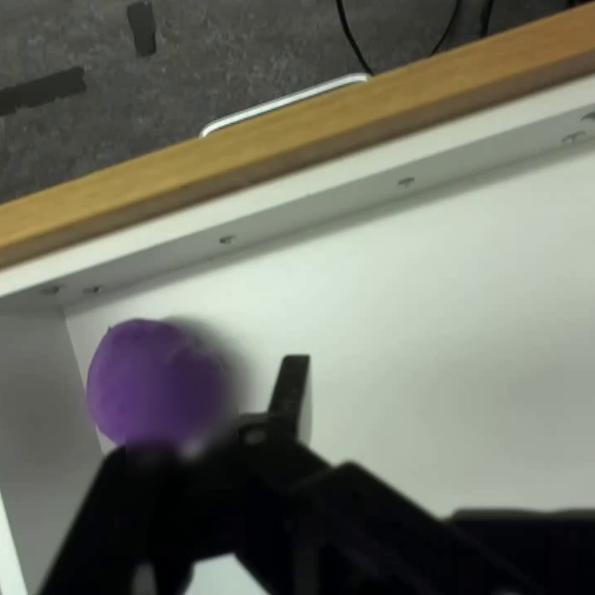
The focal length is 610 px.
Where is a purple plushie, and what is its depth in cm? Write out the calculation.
Position in the image: (159, 397)
Edge pixels: (87, 379), (227, 387)
Apparent size = √((227 - 87)² + (387 - 379)²) = 140 px
Real size ≈ 7.4 cm
Depth = focal length · real size / apparent size = 610 · 7.4 / 140 = 32.2 cm
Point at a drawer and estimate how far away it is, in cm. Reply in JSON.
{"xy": [548, 240], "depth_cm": 35.4}
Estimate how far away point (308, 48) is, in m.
1.099
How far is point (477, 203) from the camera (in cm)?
36.0
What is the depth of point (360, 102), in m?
0.253
